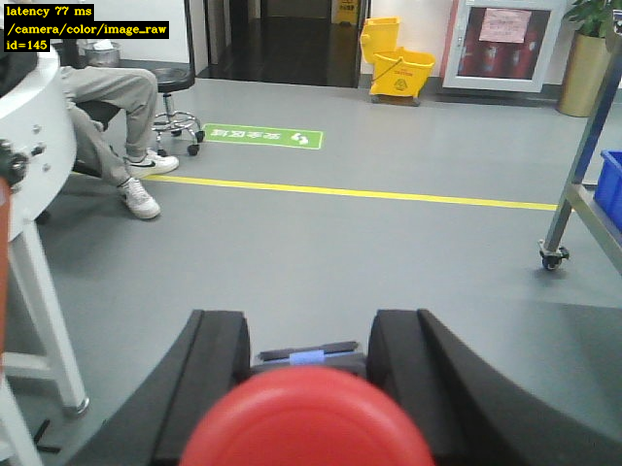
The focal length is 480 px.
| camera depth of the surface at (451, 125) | 3.1 m |
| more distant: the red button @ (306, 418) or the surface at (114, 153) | The surface at (114, 153) |
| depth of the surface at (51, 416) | 1.3 m |
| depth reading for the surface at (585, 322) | 1.6 m |
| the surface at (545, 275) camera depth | 1.9 m |
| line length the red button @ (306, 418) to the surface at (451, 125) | 3.3 m |
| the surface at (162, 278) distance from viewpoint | 1.8 m |
